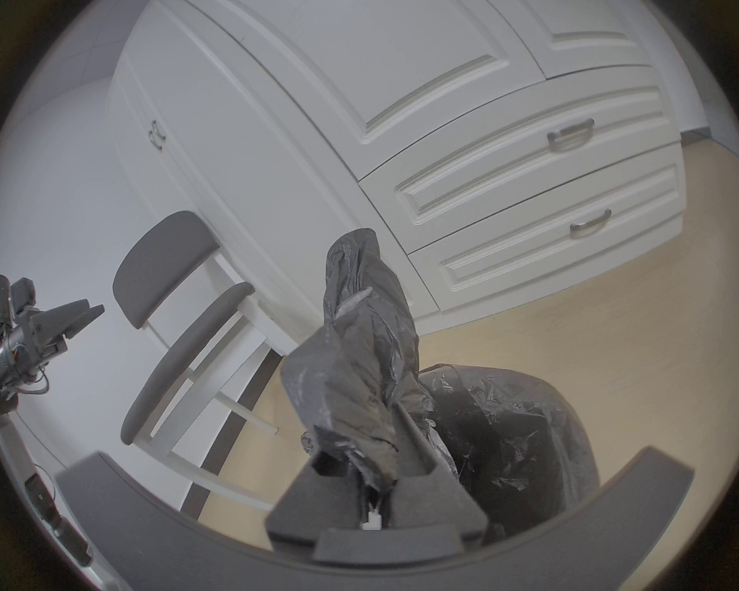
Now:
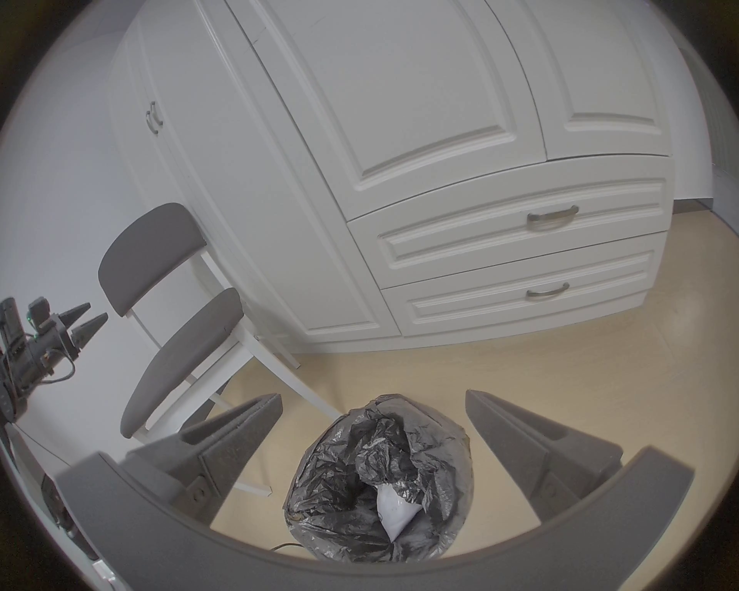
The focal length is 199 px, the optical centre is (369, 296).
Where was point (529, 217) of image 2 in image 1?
[549, 136]
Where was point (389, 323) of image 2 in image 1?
[423, 297]
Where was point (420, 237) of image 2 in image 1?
[441, 180]
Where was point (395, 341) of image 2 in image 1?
[432, 321]
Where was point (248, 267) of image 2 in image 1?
[263, 263]
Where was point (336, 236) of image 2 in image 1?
[350, 201]
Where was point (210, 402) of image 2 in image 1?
[241, 419]
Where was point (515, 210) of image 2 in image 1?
[532, 132]
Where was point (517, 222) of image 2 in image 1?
[538, 145]
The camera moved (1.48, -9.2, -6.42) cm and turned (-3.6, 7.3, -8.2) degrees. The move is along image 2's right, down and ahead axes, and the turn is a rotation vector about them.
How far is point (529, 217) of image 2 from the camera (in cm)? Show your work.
In image 1: (549, 136)
Lens distortion: too large to triangulate
Estimated depth: about 29.0 cm
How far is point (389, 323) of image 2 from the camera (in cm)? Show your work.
In image 1: (423, 297)
Lens distortion: small
Corrected for the turn = (423, 297) rotated by (3.6, -7.3, 8.2) degrees = (397, 290)
Disparity in y = 290 - 323 = -33 px
Pixels from centre = 290 - 296 = -6 px
Depth = (focal length * move down - pixels from centre * move ahead) / disparity = (199 * (-9.2) - (-6) * (-6.42)) / (-33) = (-1830.8 - 38.52) / (-33) = -1869.32 / (-33) = 56.6 cm
